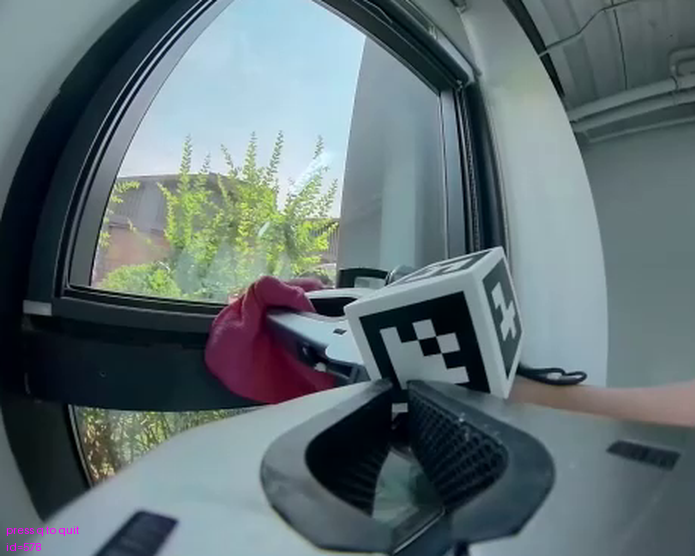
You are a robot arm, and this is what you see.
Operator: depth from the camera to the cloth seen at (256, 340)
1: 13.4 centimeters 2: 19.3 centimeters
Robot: 2
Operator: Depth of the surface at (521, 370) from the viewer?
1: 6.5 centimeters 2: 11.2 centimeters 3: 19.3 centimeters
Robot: 2
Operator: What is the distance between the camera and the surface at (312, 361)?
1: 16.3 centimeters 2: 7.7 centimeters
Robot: 1
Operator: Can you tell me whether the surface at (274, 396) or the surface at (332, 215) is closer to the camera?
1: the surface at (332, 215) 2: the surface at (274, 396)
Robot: 2
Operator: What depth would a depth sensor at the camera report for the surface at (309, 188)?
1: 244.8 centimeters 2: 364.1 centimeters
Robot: 1
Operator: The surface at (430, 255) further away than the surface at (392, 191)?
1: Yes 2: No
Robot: 2
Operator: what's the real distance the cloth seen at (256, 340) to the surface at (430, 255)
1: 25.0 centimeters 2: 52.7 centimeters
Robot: 2
